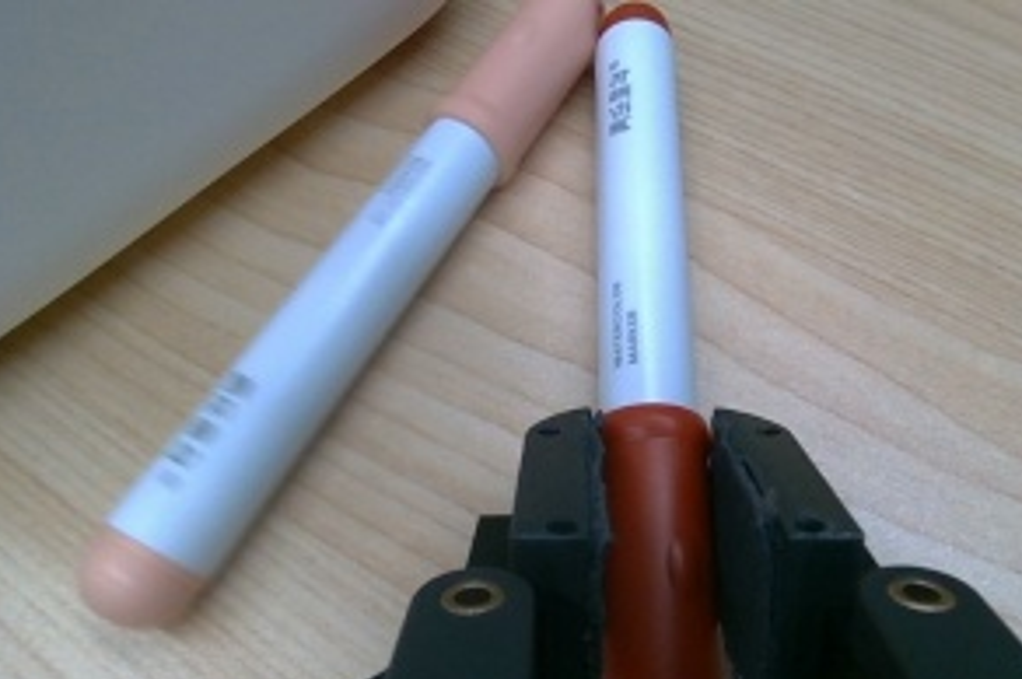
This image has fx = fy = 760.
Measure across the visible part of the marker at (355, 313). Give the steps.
True size ~ 1.5 cm
Endpoints: (308, 275), (384, 337)
Apparent size = sqrt((384 - 308)**2 + (337 - 275)**2) = 98 px
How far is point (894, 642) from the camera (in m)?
0.060
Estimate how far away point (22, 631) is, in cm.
10.4
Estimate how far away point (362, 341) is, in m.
0.114
